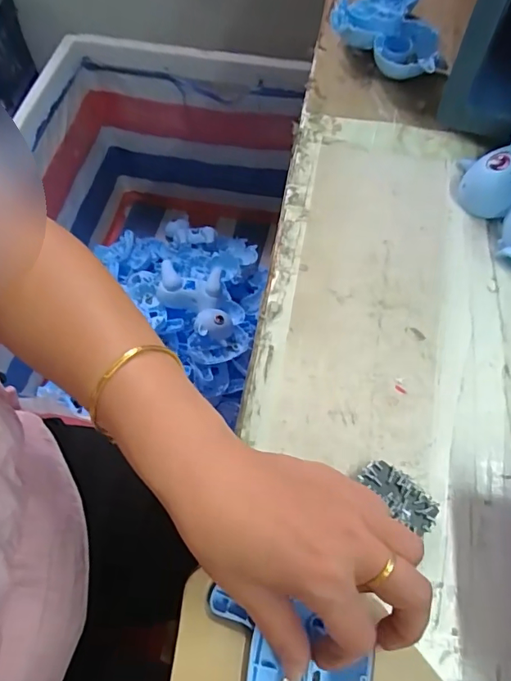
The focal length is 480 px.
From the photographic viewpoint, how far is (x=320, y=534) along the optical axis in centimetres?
20.7

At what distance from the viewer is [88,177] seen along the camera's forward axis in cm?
129.7

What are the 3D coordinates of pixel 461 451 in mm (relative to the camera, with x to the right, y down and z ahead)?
(147, 80, 336)

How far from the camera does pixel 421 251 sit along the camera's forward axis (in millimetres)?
424

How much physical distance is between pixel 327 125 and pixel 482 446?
338mm

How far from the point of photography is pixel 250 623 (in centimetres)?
25.5

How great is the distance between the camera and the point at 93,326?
292mm

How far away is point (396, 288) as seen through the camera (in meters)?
0.406

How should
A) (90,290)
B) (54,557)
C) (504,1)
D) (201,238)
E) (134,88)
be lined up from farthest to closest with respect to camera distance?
(201,238) > (134,88) > (504,1) > (54,557) > (90,290)

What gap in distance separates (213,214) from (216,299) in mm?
563

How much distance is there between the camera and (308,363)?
14.60 inches

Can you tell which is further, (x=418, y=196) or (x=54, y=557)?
(x=418, y=196)

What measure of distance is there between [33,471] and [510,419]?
35.6cm

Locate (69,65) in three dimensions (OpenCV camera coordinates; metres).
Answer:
(-0.397, -0.580, 1.085)

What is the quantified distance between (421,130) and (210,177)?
2.779 feet

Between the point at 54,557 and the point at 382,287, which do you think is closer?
the point at 54,557

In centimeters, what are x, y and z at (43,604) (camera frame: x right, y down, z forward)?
(-14.6, 18.3, 31.9)

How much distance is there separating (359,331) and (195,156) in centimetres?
96.8

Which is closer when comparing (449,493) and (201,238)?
(449,493)

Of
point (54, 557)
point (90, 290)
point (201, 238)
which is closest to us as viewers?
point (90, 290)

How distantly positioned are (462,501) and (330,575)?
0.165 metres

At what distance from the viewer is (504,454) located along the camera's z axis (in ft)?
1.094

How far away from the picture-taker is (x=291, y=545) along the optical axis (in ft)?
0.673
